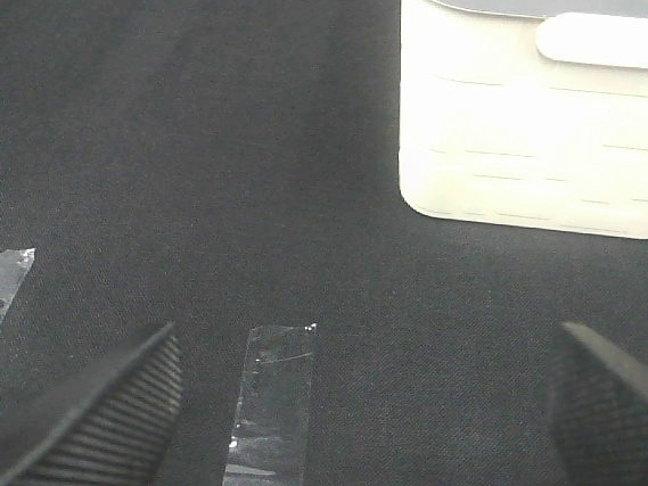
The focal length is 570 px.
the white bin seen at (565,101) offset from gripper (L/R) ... Right 11.7 cm.
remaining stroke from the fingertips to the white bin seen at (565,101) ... 22.0 cm.
